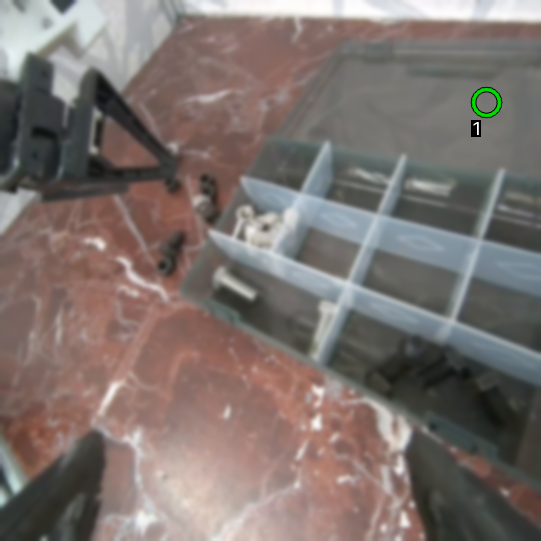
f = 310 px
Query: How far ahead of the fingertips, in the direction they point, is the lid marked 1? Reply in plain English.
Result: In the pointing direction, the distance still to close between the jaws and the lid marked 1 is 30.5 cm.
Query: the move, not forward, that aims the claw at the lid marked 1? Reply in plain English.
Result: To line the gripper up with the lid marked 1, it should move 25.7 cm right and 9.3 cm up.
